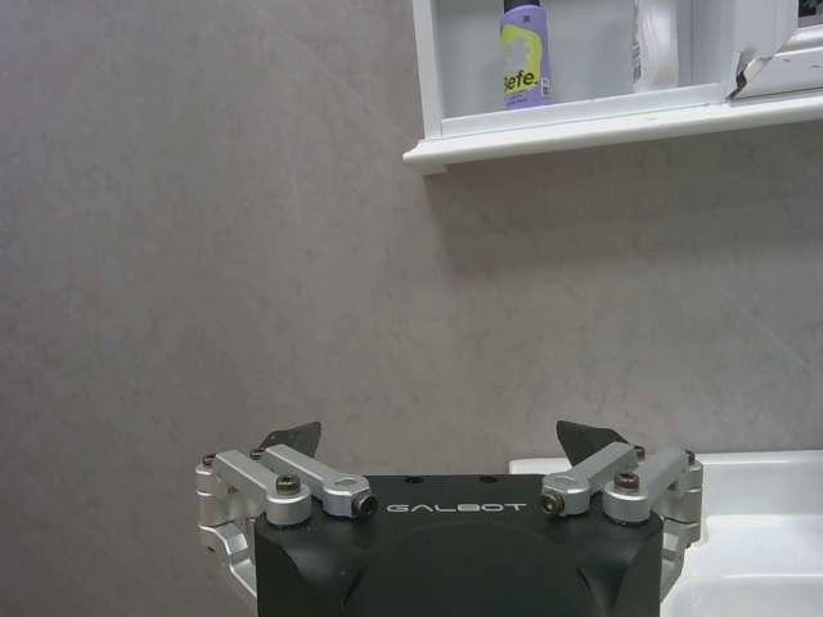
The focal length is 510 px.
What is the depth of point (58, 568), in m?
0.81
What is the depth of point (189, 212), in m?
0.66
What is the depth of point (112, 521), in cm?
77.4
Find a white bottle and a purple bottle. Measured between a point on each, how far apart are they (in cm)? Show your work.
White bottle: at (656, 39), depth ≈ 46.4 cm
Purple bottle: at (526, 52), depth ≈ 47.6 cm
Gap across the image ≈ 11.8 cm
Depth gap = 47.6 - 46.4 = 1.2 cm
Total distance = sqrt(gap across the image^2 + depth gap^2) = sqrt(11.8^2 + 1.2^2) = 11.9 cm
